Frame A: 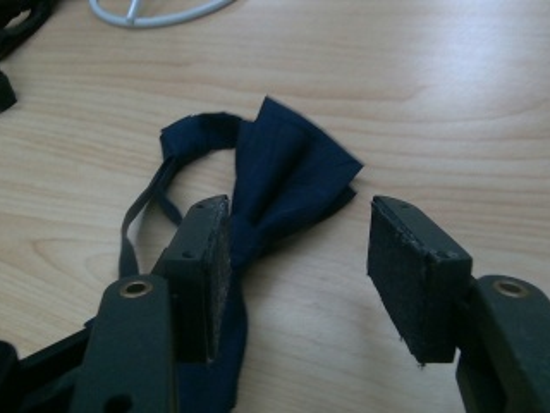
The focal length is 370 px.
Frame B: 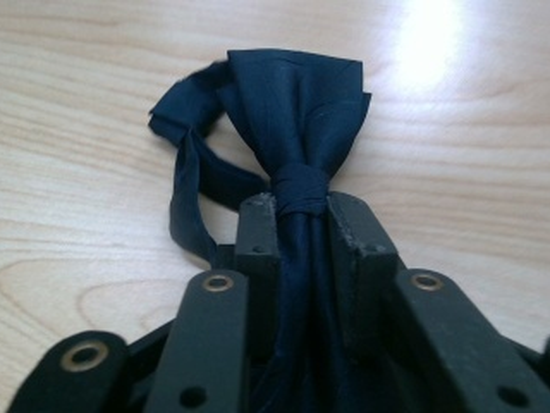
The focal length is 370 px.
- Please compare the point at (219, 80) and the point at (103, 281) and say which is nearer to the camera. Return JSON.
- {"result": "point at (103, 281)"}
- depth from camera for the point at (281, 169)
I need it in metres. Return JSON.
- {"result_m": 0.109}
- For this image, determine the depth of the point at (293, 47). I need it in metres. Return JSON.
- {"result_m": 0.170}
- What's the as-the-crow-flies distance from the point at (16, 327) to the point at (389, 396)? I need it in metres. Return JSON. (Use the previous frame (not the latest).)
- {"result_m": 0.145}
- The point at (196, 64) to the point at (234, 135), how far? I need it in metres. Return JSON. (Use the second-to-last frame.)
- {"result_m": 0.068}
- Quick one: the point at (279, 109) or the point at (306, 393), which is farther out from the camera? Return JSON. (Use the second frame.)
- {"result": "point at (279, 109)"}
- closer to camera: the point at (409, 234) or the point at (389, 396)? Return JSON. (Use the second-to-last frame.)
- {"result": "point at (409, 234)"}
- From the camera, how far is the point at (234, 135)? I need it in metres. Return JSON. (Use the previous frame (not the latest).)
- {"result_m": 0.184}
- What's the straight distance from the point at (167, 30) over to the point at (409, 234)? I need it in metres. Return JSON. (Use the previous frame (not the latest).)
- {"result_m": 0.231}
